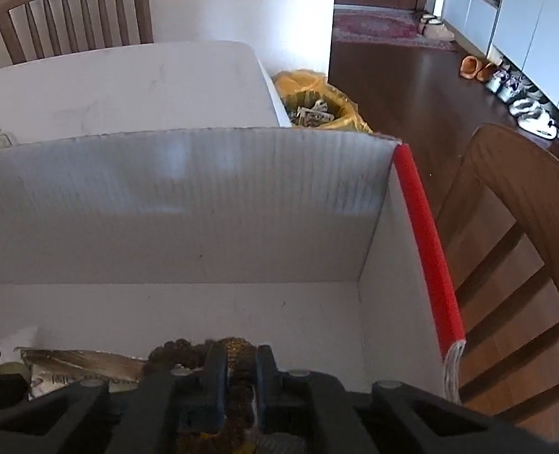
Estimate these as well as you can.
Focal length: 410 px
between point x=232, y=93 and point x=333, y=59 which is further from camera
Answer in JSON. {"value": "point x=333, y=59"}
between point x=57, y=172 and point x=435, y=361 which is further from camera
Answer in JSON. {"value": "point x=57, y=172"}
between point x=190, y=35 and point x=26, y=428 which is further from camera
Answer in JSON. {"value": "point x=190, y=35"}
